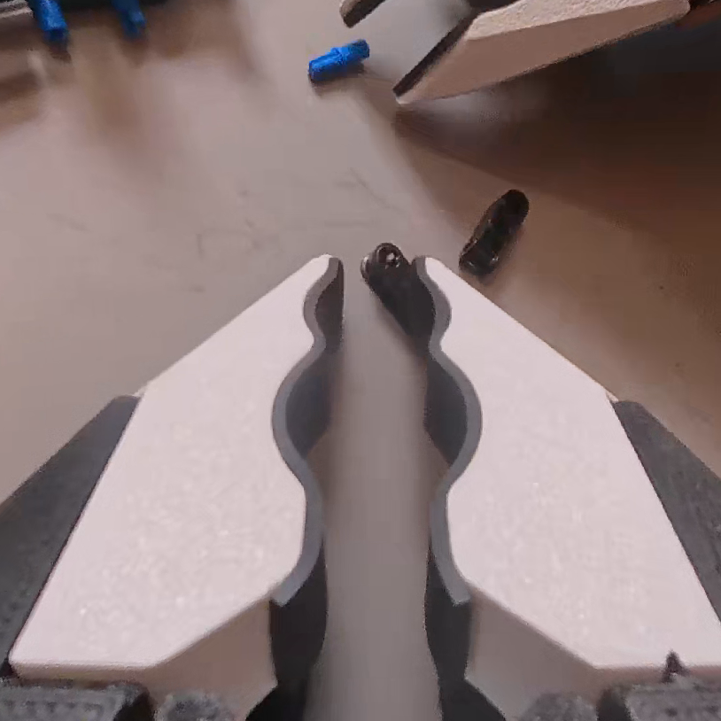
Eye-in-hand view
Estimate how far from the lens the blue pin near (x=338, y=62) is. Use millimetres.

The camera is 169 mm from the blue pin near (x=338, y=62).

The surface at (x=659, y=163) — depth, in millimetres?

Maybe 206 mm.

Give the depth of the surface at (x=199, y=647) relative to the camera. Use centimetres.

The camera is 6.7 cm from the surface at (x=199, y=647).

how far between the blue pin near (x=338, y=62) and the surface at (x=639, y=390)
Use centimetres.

11.3 cm or so.

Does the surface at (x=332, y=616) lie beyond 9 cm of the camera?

Yes

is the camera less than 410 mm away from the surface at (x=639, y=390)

Yes

